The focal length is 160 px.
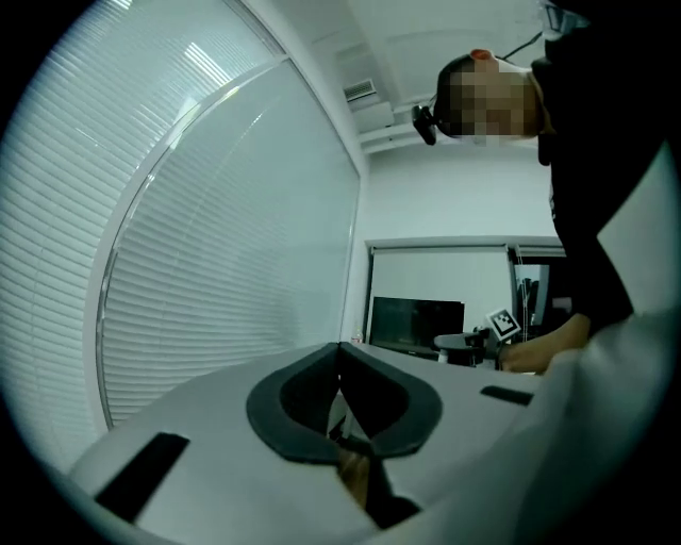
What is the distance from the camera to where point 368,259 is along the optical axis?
5.319ft

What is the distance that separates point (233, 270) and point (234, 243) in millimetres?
88

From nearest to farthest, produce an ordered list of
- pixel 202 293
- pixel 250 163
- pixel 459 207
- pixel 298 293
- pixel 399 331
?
pixel 202 293 < pixel 250 163 < pixel 298 293 < pixel 399 331 < pixel 459 207

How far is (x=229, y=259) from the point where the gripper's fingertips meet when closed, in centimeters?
48.1

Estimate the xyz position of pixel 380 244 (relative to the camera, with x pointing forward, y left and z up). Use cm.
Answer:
(151.9, -41.8, 24.1)

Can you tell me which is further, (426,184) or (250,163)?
(426,184)

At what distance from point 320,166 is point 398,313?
42.46 inches

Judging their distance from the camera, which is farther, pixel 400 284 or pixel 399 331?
pixel 400 284

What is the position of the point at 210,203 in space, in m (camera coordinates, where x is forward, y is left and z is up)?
(0.370, 0.366, 0.187)

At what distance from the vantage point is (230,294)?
44.1 centimetres

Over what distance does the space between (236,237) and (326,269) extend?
55.9cm

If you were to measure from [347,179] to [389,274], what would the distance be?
924 mm

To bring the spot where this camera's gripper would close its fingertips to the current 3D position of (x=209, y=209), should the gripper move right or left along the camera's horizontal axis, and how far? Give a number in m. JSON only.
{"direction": "left", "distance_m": 0.374}

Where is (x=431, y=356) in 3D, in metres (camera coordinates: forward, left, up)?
(0.883, -0.614, -0.572)

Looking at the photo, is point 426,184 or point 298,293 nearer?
point 298,293

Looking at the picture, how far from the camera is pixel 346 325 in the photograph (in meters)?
1.147

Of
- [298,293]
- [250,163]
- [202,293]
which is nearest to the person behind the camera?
[202,293]

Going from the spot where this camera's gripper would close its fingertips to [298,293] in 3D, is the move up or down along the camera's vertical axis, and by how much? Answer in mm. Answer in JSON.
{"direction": "down", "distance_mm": 61}

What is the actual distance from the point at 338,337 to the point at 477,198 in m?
1.711

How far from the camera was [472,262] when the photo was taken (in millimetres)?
1153

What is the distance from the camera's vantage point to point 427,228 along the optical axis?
127.4 centimetres

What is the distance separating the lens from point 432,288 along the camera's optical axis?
125.7 centimetres

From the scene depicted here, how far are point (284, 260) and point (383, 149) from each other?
1.674 metres

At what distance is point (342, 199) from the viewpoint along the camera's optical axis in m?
1.118

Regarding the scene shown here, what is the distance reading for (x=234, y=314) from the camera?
0.451m

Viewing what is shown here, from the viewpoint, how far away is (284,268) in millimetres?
654

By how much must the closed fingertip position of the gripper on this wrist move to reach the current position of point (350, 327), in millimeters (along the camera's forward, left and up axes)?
(1102, -94, -407)
